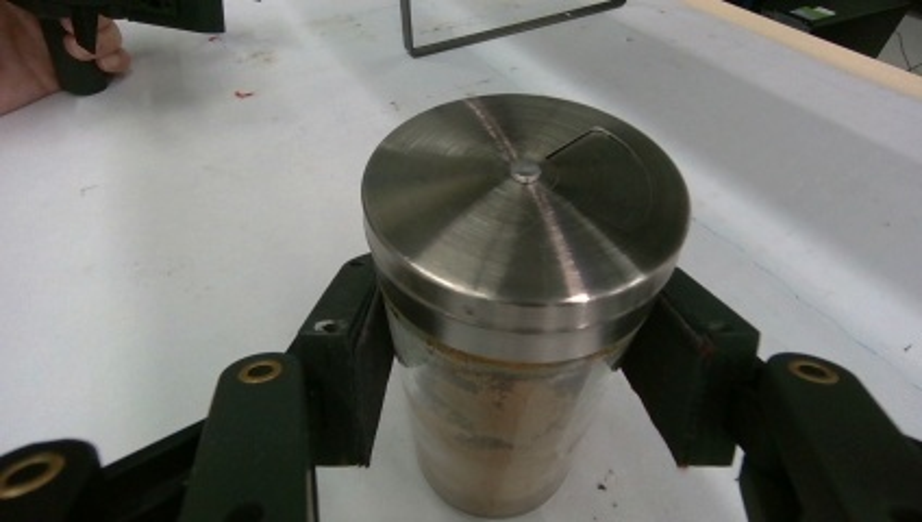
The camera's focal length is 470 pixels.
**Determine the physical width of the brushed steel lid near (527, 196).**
around 1.5 in

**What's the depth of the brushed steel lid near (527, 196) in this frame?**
around 2.3 in

